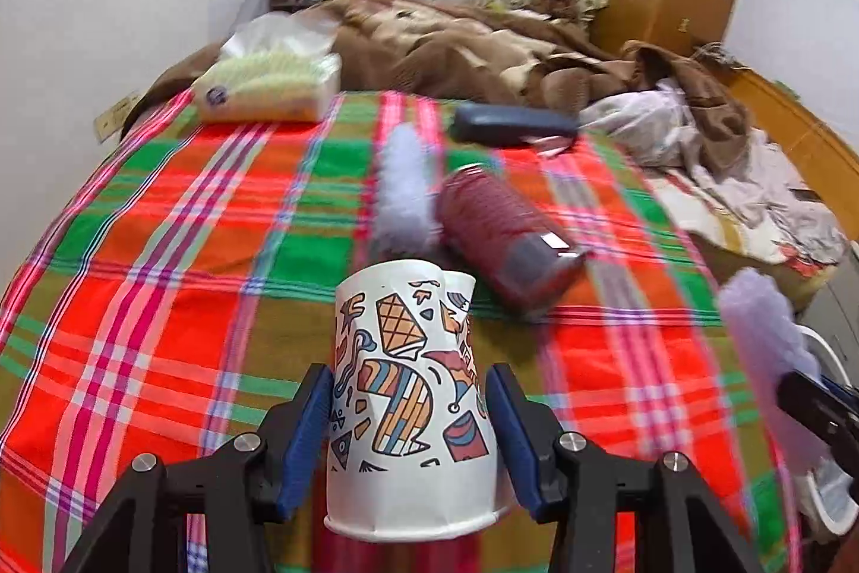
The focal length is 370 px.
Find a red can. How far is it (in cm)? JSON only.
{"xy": [516, 247], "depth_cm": 17.6}
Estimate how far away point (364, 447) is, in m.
0.085
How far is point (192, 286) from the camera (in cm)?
17.8
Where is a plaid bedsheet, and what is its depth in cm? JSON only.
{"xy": [173, 306], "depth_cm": 16.7}
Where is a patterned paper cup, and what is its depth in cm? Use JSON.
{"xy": [414, 451], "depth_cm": 8.2}
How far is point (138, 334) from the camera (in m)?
0.151
